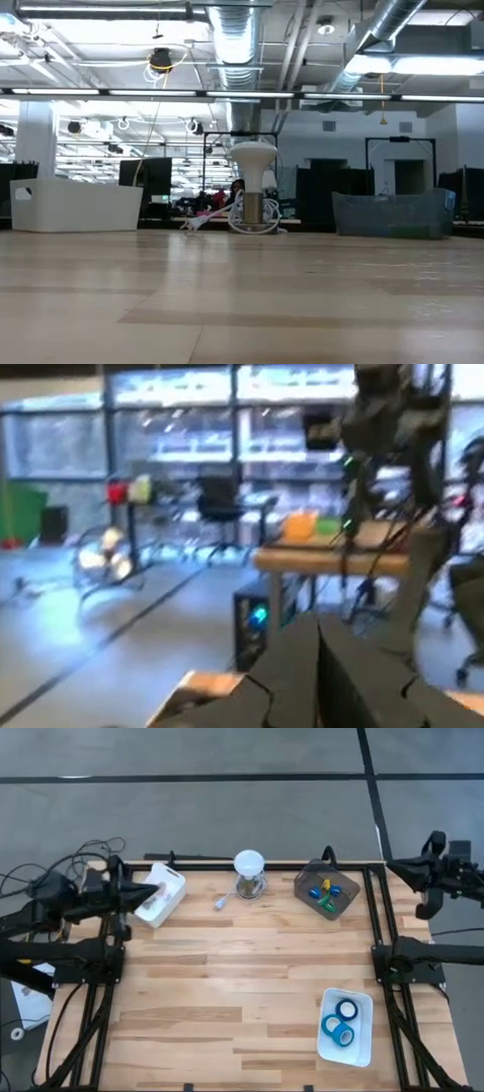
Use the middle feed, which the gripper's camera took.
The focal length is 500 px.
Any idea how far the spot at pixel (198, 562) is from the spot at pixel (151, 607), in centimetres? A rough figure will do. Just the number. 136
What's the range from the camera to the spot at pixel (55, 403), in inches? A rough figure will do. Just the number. 218
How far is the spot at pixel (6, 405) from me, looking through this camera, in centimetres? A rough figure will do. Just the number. 566
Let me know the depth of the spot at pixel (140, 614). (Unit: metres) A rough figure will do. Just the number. 3.89
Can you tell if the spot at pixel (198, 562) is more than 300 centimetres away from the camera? Yes
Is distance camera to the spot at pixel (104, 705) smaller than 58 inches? No
